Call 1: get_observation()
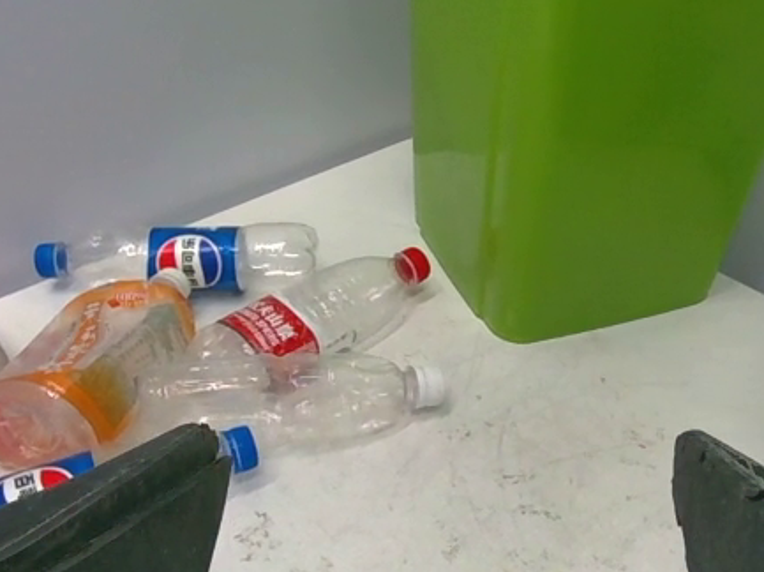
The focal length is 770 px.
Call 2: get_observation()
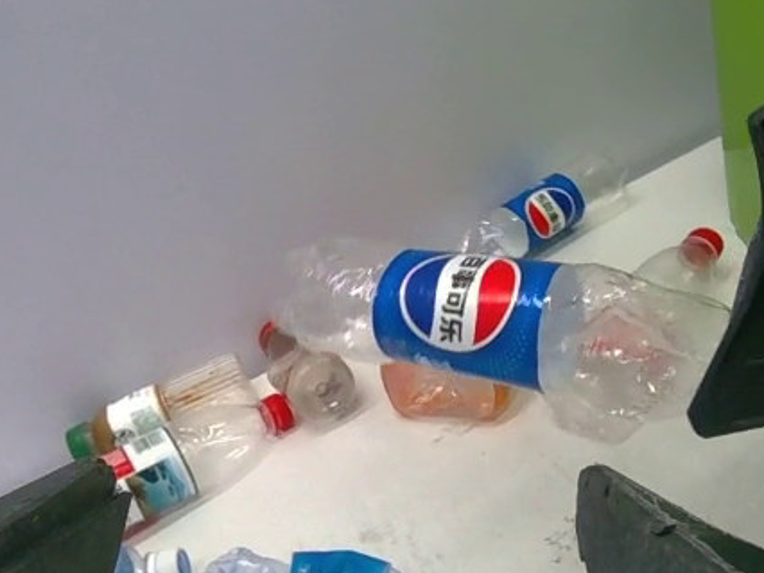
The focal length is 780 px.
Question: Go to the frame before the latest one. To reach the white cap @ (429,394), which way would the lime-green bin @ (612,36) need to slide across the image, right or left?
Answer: left

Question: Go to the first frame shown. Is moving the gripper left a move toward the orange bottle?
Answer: yep

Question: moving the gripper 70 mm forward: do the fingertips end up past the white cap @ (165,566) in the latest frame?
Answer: nope

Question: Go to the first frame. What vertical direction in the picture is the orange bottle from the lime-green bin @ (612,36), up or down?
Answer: down

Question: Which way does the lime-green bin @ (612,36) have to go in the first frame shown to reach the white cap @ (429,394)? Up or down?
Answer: down

